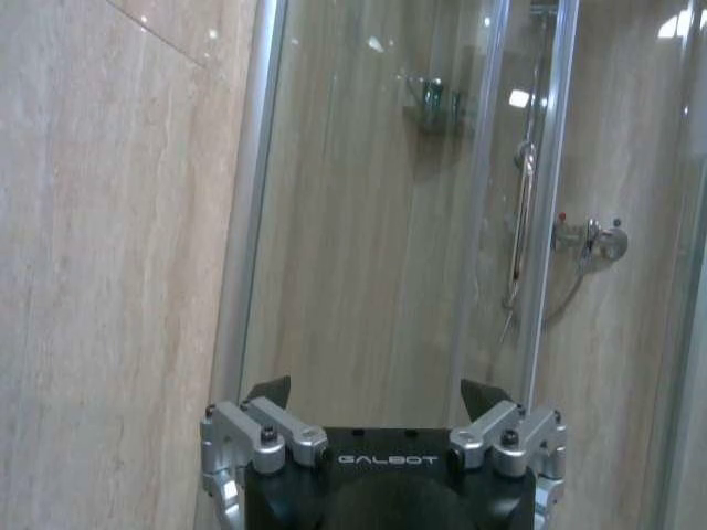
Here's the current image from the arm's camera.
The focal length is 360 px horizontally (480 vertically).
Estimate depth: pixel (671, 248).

0.991 metres

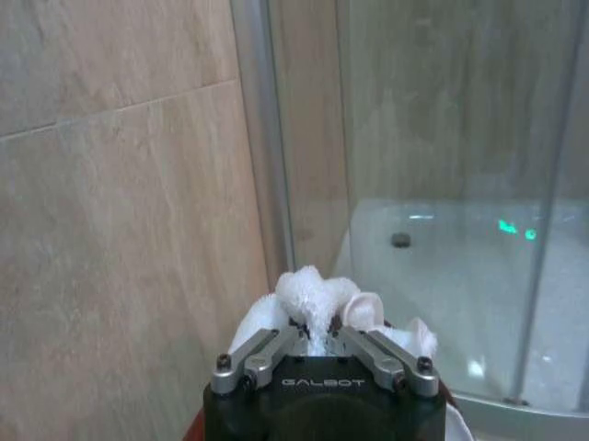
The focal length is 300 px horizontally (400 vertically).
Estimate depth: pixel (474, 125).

0.361 metres

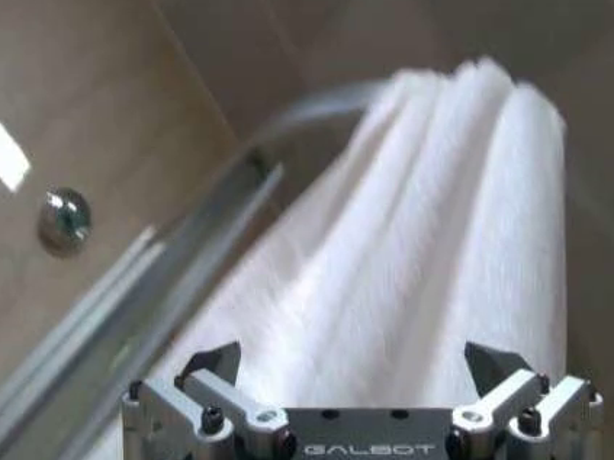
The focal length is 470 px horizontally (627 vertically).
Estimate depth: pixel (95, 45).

1.061 metres

